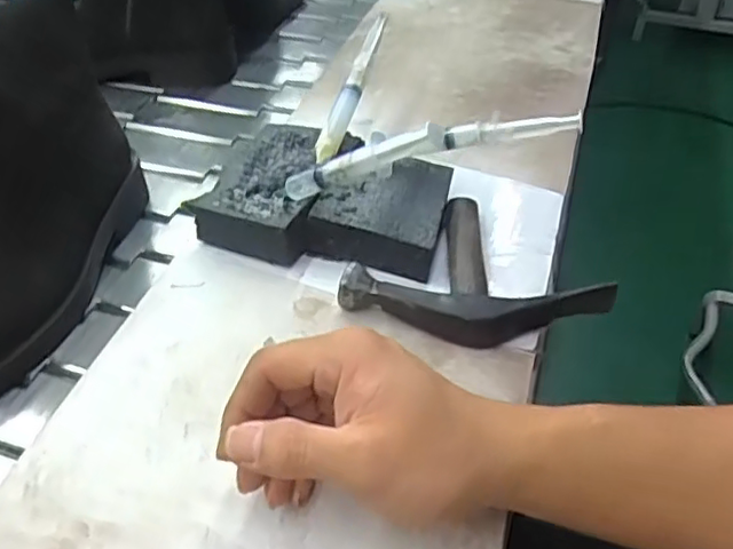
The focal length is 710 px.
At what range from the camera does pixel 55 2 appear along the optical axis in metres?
0.529

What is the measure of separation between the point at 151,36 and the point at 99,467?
1.836ft

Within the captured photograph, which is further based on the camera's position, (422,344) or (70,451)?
(422,344)

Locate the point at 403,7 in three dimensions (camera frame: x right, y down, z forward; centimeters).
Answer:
(4.3, -31.6, 83.3)

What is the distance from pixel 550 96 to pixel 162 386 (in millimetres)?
462

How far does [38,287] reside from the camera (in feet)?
1.653

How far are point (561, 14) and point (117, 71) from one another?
20.20 inches

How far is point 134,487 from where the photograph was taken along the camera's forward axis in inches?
14.07

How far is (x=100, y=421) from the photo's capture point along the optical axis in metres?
0.386

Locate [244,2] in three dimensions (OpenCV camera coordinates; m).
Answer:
(-0.149, -0.331, 0.849)

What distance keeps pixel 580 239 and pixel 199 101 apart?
3.996 ft

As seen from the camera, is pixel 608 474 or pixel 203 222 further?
pixel 203 222

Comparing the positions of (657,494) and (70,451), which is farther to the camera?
(70,451)

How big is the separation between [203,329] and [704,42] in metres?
2.409

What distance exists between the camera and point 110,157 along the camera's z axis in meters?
0.583

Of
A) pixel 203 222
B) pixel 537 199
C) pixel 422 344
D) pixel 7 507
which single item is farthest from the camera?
pixel 537 199

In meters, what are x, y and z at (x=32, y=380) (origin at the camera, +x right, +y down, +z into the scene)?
(-0.232, 0.074, 0.483)

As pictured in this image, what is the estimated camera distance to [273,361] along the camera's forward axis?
1.063 feet

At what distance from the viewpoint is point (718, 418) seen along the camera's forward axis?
13.61 inches

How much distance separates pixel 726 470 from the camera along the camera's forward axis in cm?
31.8

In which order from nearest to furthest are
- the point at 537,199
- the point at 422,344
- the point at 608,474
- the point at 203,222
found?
the point at 608,474 → the point at 422,344 → the point at 203,222 → the point at 537,199

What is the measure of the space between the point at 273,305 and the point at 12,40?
269 millimetres

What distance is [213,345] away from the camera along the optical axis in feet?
1.405
